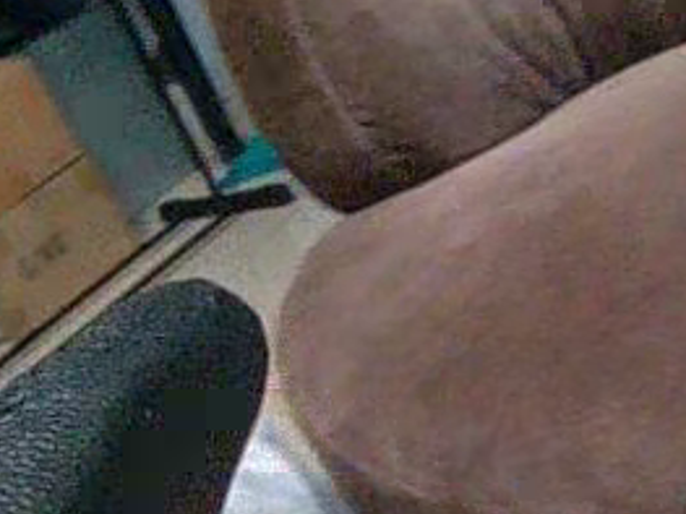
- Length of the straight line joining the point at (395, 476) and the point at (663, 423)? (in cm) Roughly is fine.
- Just about 15 cm.
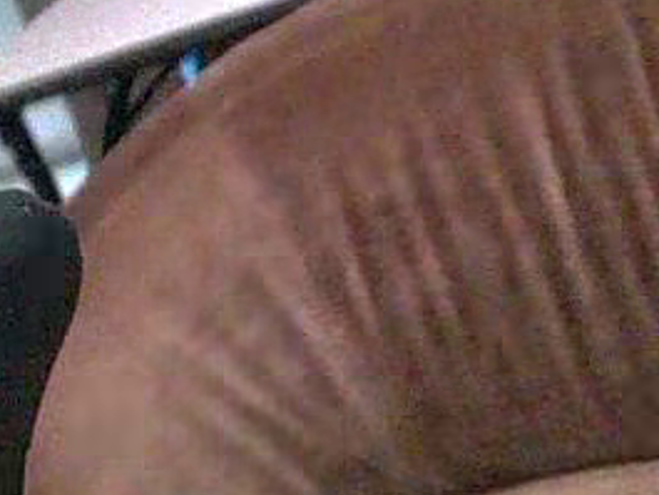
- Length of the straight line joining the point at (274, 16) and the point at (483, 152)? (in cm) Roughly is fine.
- Just about 27 cm.
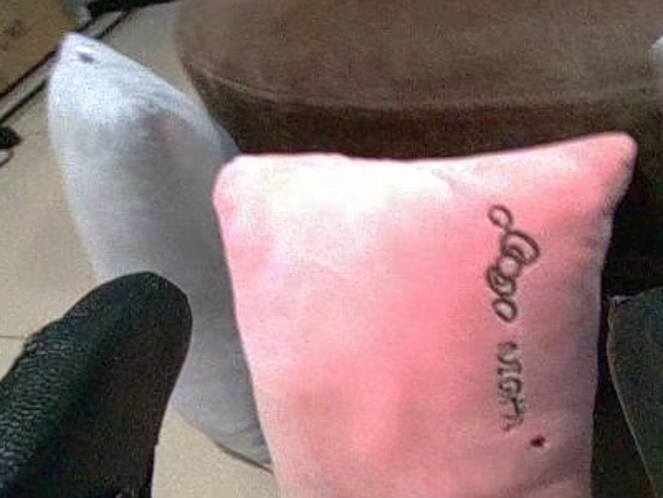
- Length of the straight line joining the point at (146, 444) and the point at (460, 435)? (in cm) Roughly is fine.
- Just about 32 cm.
